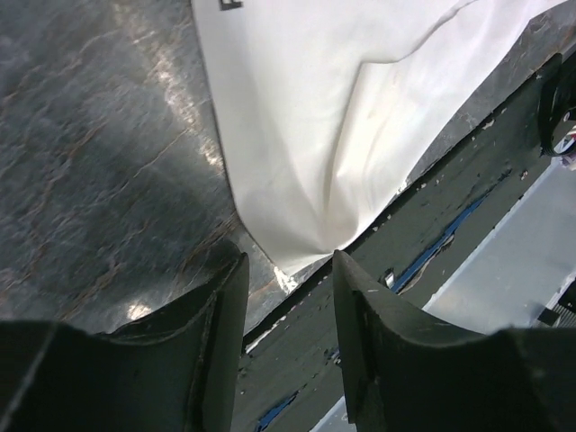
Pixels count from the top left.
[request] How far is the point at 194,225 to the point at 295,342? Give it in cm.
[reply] About 10.2 centimeters
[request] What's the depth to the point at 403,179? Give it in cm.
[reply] About 19.6 centimeters
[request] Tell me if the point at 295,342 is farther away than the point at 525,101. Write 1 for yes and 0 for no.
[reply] 0
